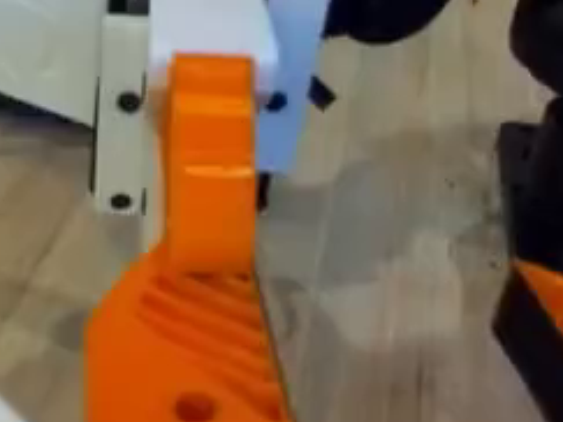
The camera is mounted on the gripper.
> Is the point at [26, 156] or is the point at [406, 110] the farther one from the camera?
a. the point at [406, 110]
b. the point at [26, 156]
a
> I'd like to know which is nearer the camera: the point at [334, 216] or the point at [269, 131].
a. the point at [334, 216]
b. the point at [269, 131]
b
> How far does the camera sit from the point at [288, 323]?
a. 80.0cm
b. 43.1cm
b
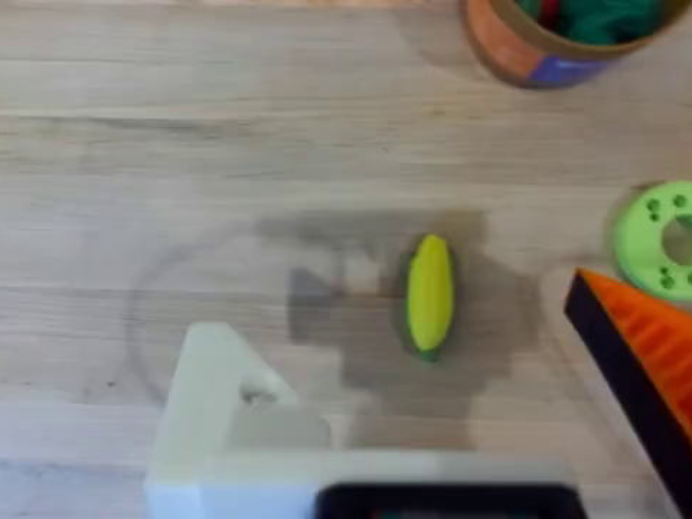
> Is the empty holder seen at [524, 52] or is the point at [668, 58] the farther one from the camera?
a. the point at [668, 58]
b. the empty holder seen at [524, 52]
a
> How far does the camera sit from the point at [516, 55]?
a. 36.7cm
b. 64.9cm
a
